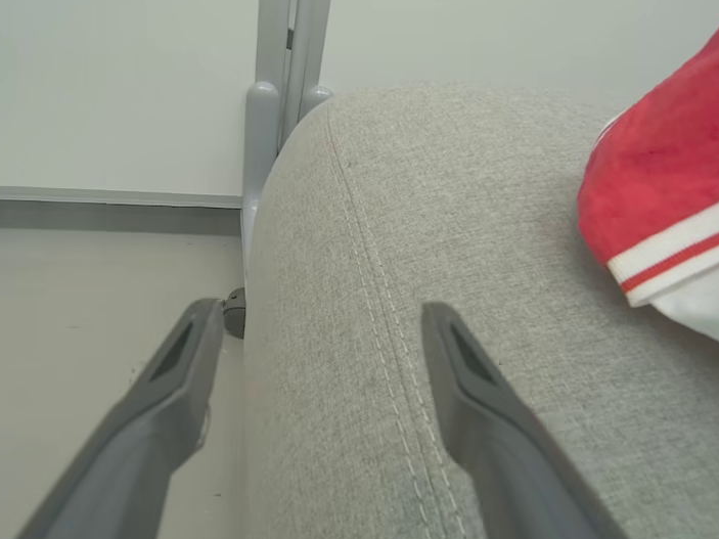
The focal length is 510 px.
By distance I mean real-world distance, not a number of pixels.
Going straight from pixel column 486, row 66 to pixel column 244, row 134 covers 0.305 meters.
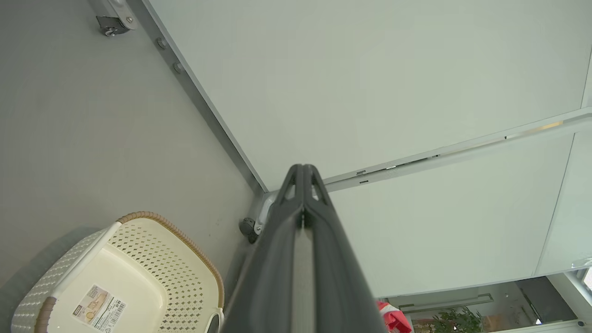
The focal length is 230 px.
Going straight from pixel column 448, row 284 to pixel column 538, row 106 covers 1.042 meters.
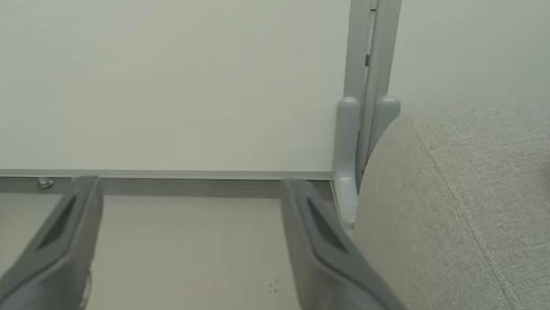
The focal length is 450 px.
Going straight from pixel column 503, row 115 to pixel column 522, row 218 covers 0.168 meters.
